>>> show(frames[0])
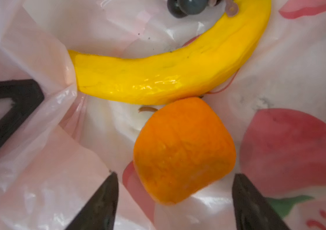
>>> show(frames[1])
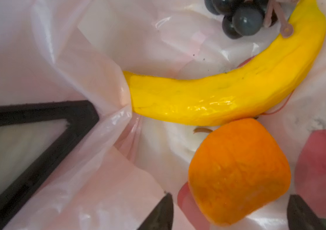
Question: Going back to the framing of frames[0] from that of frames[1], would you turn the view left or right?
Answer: right

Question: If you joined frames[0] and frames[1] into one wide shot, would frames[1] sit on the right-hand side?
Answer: no

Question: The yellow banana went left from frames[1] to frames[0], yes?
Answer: yes

